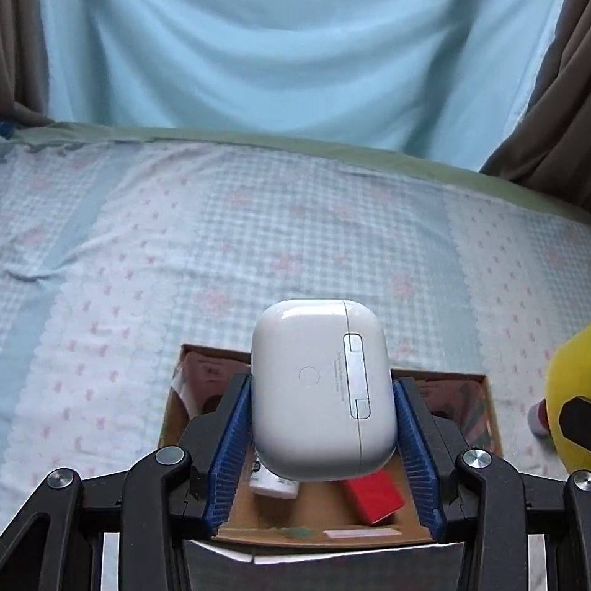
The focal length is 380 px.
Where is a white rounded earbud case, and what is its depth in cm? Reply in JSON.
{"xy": [322, 387], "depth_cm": 10.3}
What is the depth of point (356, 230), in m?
0.586
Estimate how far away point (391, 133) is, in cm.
92.7
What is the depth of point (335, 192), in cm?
63.0
